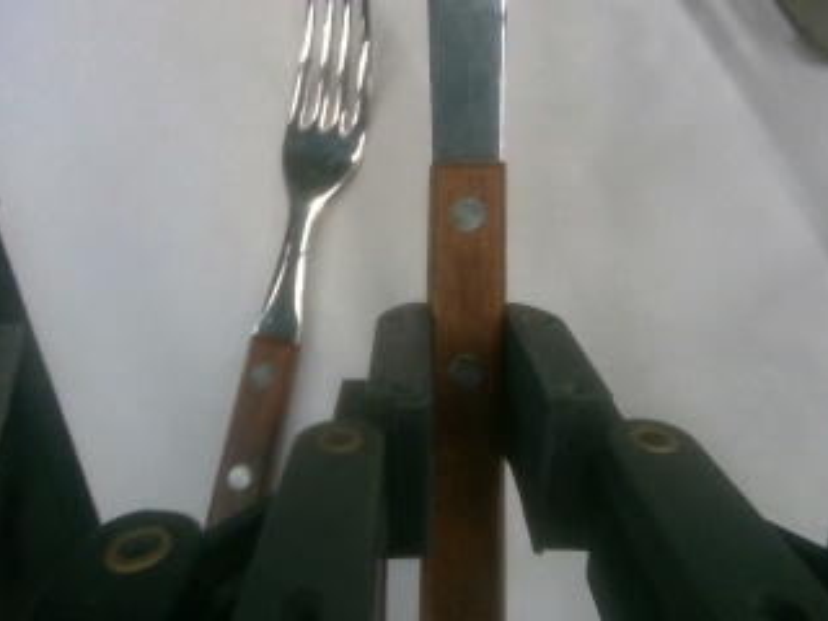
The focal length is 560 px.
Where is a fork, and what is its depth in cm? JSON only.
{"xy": [327, 122], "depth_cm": 17.2}
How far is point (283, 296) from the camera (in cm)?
16.3
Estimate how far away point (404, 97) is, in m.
0.174
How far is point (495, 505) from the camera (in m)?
0.085
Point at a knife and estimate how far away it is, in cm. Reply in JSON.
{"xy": [464, 557], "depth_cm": 8.5}
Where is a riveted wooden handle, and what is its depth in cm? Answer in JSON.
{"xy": [244, 482], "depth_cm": 14.9}
